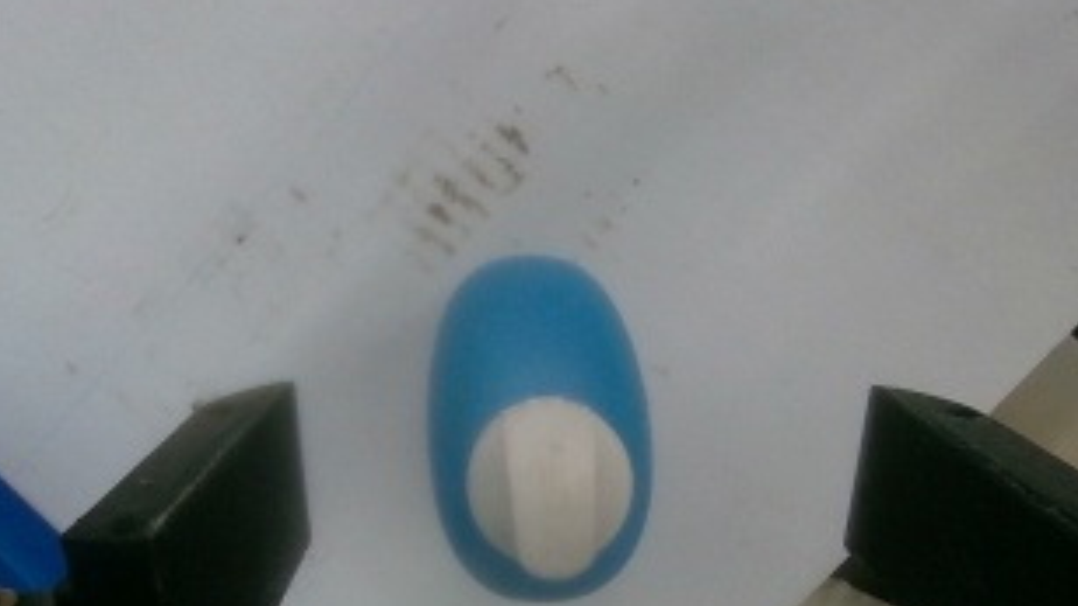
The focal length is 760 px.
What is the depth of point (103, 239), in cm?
32.6
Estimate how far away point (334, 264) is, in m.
0.328
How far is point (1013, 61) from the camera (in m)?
0.326
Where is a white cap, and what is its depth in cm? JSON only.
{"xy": [547, 464], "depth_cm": 14.0}
